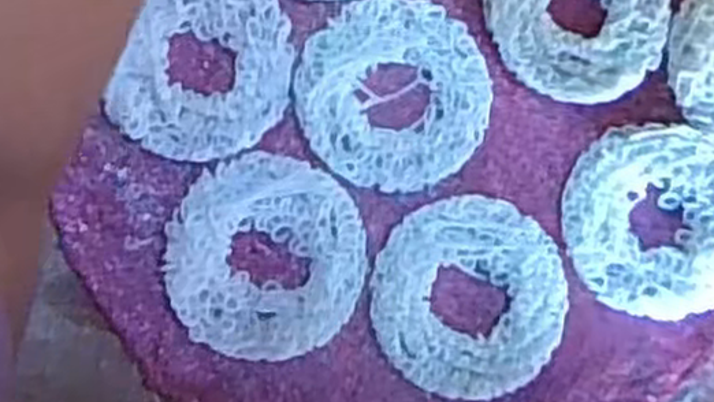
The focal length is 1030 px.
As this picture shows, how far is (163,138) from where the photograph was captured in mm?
410

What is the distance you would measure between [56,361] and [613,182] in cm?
24.1

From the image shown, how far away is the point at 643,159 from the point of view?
17.31 inches

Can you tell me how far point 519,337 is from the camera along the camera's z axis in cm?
43.1

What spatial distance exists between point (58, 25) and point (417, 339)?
0.197m

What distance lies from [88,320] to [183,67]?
11.0cm

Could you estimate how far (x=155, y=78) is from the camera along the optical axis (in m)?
0.408

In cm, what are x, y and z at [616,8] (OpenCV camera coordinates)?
(11.0, -8.2, 44.4)

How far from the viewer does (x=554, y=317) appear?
1.423ft

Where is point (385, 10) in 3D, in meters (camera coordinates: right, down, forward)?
(0.012, -0.080, 0.427)

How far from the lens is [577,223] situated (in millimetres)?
434

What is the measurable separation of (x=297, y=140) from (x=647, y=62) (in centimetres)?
15.3

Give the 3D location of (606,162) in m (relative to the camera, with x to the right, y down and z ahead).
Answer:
(0.104, -0.017, 0.438)

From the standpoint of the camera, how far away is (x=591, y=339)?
0.438 m

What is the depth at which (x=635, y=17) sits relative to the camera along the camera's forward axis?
17.45 inches

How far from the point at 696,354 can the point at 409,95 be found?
6.43 inches

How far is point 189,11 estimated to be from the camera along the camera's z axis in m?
0.412

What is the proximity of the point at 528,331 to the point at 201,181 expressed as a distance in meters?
0.148
